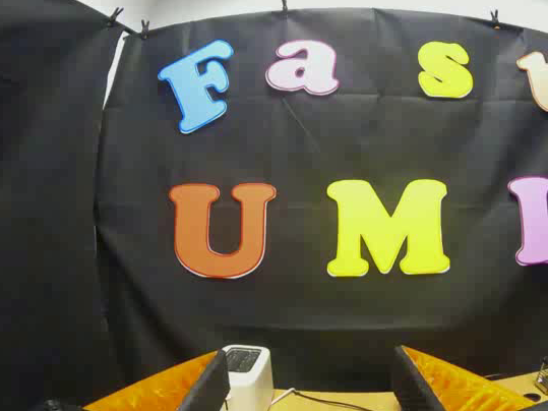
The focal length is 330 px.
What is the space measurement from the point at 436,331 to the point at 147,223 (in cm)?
87.3

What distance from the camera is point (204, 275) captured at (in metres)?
0.856

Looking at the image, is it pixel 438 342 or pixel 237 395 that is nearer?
pixel 237 395

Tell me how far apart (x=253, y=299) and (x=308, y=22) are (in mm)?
980

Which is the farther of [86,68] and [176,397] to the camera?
[86,68]

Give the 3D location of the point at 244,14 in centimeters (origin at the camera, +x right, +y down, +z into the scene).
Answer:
(-12.9, -75.9, 96.3)

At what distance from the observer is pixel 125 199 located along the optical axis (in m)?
0.922

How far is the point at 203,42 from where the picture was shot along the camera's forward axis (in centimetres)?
96.4

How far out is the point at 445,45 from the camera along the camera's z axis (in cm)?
82.6

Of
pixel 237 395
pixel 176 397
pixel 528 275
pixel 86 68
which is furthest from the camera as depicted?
pixel 86 68

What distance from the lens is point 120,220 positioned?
0.916 m

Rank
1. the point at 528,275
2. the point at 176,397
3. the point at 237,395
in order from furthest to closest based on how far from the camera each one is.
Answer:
the point at 528,275
the point at 237,395
the point at 176,397

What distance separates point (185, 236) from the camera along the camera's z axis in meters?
0.876

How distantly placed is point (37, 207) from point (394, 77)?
3.570ft

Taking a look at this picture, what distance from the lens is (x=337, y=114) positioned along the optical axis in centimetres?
85.6

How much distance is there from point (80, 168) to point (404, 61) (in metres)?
1.049

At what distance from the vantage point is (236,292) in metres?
0.832

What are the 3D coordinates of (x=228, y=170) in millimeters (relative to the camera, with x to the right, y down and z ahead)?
(-127, -109, 883)

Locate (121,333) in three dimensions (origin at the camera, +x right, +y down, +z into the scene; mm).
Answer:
(-493, 442, 873)

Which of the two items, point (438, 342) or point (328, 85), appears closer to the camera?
point (438, 342)

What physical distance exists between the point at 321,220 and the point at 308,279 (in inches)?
6.90

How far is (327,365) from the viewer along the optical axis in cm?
76.1

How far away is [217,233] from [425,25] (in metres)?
1.003
